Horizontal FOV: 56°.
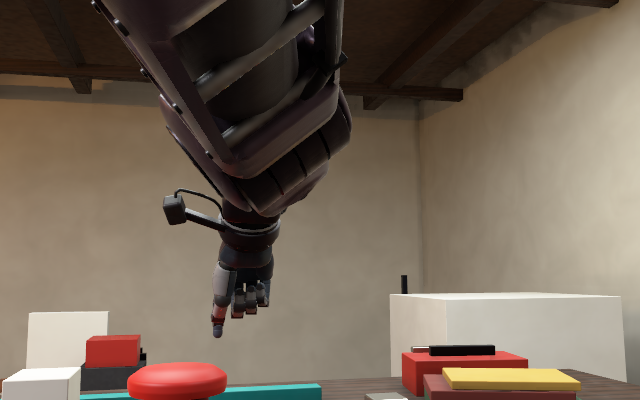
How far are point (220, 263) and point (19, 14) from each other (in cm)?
396.9

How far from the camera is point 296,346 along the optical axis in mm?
5282

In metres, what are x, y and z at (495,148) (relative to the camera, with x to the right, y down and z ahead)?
(1.274, -0.374, 4.365)

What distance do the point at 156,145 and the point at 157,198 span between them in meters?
0.464

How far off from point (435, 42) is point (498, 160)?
1026 mm

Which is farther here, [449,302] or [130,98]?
[130,98]

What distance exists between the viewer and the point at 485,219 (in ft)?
14.720

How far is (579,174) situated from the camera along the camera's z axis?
3430 mm

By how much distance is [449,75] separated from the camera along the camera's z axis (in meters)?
5.155

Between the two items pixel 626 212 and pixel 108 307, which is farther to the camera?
pixel 108 307

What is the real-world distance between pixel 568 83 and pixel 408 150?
2292 mm

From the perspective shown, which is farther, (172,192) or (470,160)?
(172,192)

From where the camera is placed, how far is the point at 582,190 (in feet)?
11.160

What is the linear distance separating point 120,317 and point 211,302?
0.751m

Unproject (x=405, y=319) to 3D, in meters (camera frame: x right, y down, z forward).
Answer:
(0.420, 0.587, 2.951)

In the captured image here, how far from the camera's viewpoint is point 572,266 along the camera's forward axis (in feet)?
11.398

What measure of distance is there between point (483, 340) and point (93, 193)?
145.01 inches

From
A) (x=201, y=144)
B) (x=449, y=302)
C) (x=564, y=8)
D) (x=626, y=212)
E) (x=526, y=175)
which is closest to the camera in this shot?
(x=201, y=144)

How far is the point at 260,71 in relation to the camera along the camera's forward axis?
0.742 ft

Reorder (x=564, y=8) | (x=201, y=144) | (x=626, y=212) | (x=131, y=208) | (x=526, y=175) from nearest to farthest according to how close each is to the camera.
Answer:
(x=201, y=144) → (x=626, y=212) → (x=564, y=8) → (x=526, y=175) → (x=131, y=208)

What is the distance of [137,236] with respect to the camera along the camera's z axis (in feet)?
16.721

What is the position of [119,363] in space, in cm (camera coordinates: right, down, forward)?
(-90.1, 73.5, 270.1)

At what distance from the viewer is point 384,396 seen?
499 millimetres
